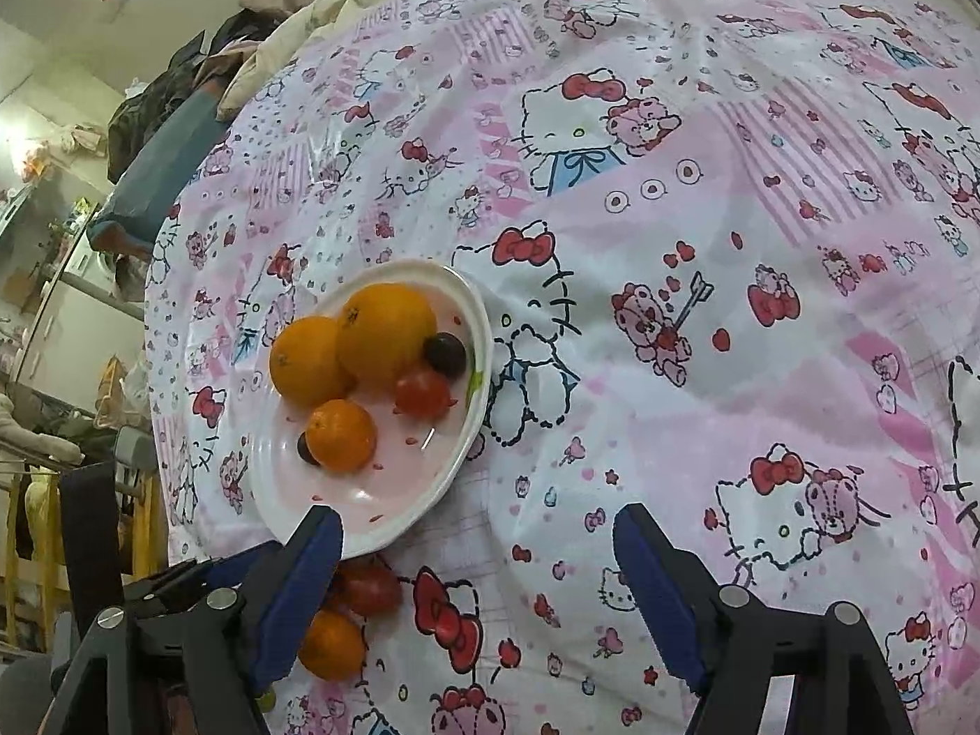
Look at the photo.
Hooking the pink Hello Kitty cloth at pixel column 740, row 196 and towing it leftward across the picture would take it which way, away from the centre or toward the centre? Toward the centre.
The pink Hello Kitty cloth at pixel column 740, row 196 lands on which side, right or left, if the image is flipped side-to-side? Left.
